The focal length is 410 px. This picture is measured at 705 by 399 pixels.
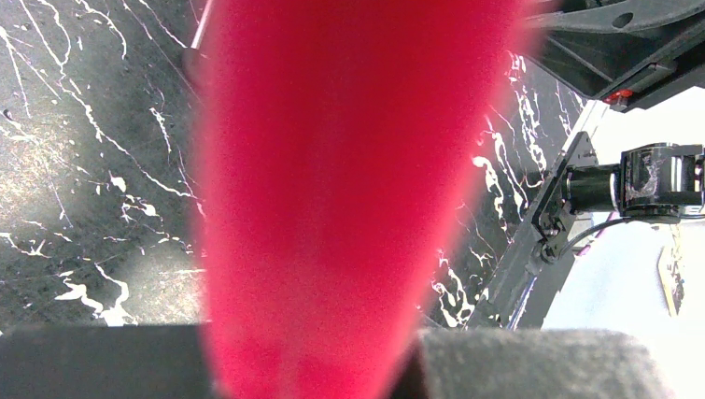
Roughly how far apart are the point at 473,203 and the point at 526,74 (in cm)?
20.1

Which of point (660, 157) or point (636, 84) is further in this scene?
point (660, 157)

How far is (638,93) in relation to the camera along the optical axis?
0.797 ft

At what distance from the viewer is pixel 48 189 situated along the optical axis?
20.1 cm

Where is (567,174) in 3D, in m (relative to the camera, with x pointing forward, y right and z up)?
(0.545, 0.287, 0.034)

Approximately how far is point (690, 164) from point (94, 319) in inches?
21.85

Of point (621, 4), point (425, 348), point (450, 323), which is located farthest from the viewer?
point (450, 323)

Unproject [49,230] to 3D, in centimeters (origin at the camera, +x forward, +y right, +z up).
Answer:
(20.0, -15.5, -1.6)

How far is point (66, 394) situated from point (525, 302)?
0.518m

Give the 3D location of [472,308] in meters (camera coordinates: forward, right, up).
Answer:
(0.418, 0.125, -0.113)

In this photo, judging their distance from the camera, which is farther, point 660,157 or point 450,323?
point 660,157

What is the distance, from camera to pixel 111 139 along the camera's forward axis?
220mm

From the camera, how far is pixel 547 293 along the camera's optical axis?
0.517m

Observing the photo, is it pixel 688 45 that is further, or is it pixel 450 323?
pixel 450 323

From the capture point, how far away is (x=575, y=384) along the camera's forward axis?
0.031m

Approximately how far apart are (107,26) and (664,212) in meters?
0.545

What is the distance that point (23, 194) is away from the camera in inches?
7.66

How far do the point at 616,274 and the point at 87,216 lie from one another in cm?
74.9

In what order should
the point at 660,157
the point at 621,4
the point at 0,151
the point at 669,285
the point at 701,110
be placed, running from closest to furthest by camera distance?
the point at 0,151 < the point at 621,4 < the point at 660,157 < the point at 701,110 < the point at 669,285

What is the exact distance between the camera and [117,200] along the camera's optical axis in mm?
221

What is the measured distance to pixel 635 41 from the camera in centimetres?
21.3

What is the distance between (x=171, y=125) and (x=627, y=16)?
0.255 m

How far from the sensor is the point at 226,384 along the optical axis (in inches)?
1.24
